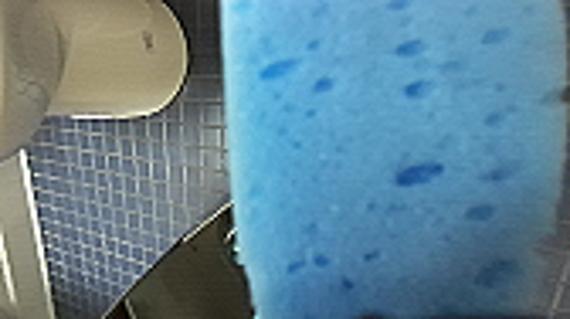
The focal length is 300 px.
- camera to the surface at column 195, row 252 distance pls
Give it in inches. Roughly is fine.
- Its depth is about 15 inches.
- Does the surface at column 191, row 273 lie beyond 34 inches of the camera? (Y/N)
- N
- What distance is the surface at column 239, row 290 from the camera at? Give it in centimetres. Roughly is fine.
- The camera is 37 centimetres from the surface at column 239, row 290.
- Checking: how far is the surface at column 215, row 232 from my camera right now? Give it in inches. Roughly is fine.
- 15 inches or so.
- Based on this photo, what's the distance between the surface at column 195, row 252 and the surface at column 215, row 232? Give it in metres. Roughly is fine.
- Somewhere around 0.05 metres.
